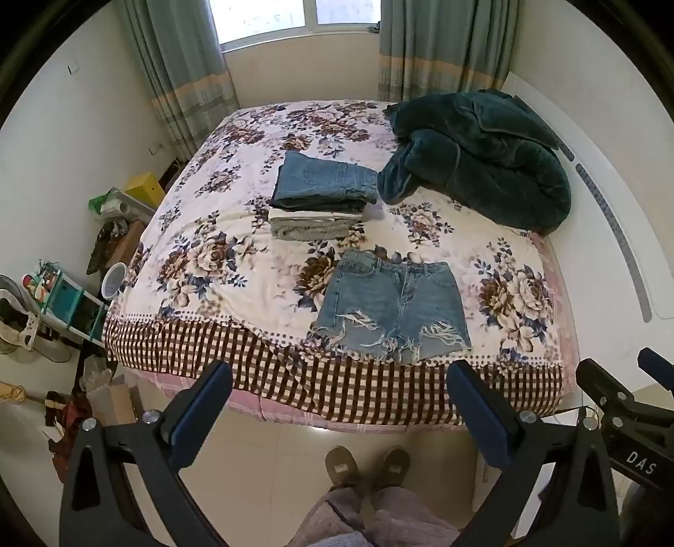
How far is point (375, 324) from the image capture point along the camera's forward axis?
2.395 ft

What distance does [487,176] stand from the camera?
819mm

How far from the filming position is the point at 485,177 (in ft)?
2.68

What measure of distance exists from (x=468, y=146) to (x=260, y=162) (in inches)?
37.16

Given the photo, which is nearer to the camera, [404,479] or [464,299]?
[464,299]

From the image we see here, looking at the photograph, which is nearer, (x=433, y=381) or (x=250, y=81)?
(x=433, y=381)

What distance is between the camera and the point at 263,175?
107.0 cm

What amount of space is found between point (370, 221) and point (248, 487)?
1303 mm

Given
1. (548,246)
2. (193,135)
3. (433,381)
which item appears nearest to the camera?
(433,381)

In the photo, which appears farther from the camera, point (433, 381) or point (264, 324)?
point (264, 324)

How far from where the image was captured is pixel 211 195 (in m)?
1.04

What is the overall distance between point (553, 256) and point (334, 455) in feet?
4.29

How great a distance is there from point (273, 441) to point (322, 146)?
4.703 ft

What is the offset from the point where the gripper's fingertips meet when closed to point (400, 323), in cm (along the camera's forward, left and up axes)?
(59.5, -17.9, -7.0)

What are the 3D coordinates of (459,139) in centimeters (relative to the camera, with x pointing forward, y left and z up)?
(79.7, -46.6, 57.1)

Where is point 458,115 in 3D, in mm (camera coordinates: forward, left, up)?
(759, -463, 665)

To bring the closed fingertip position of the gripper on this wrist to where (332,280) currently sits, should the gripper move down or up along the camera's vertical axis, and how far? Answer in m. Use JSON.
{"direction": "up", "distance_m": 0.056}

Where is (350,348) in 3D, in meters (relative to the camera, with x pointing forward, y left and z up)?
(0.699, -0.033, -0.170)

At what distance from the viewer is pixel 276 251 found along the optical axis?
87.0cm

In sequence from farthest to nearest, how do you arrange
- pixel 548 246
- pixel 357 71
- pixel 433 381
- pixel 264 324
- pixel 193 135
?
pixel 193 135
pixel 357 71
pixel 548 246
pixel 264 324
pixel 433 381

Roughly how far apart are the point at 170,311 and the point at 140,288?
23.7 cm

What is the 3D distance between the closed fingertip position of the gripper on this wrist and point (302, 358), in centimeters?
59.5

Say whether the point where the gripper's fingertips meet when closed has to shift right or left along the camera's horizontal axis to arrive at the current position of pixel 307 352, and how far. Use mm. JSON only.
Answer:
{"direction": "left", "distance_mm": 87}

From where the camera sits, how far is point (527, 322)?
71.1 cm

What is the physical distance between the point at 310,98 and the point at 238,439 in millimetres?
2267

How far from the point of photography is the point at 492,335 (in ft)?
2.29

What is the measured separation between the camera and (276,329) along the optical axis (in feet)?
2.41
